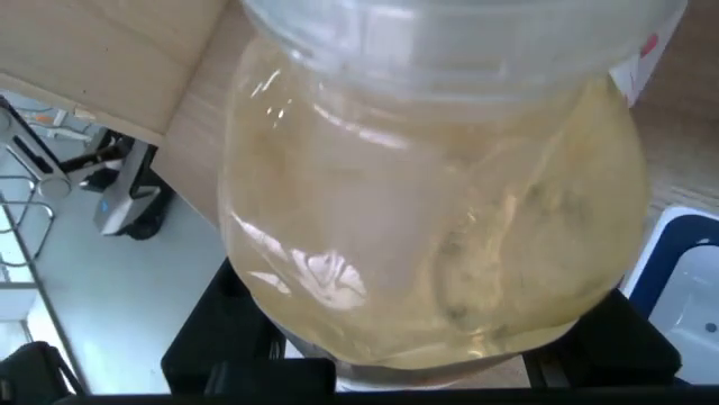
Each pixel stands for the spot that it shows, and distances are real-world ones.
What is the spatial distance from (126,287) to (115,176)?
0.565 meters

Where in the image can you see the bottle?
(437, 225)

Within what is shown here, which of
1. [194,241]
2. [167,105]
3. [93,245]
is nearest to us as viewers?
[167,105]

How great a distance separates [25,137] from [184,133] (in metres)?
1.398

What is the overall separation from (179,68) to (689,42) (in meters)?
0.599

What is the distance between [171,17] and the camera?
0.517 m

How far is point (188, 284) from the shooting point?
1.596 m

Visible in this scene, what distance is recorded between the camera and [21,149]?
4.614 ft

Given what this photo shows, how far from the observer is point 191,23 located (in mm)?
536

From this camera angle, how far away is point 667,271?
18.3 centimetres

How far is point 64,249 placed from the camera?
222.9 centimetres

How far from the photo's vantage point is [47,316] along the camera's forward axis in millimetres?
2128

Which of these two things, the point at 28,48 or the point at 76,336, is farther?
the point at 76,336

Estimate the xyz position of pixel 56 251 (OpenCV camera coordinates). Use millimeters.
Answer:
(-1917, 312, 2274)

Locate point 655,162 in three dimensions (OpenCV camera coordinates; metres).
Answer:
(0.202, -0.027, 0.248)

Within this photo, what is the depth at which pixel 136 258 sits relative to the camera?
1.830 meters

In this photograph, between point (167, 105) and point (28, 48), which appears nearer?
point (28, 48)

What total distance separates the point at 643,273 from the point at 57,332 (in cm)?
270.4
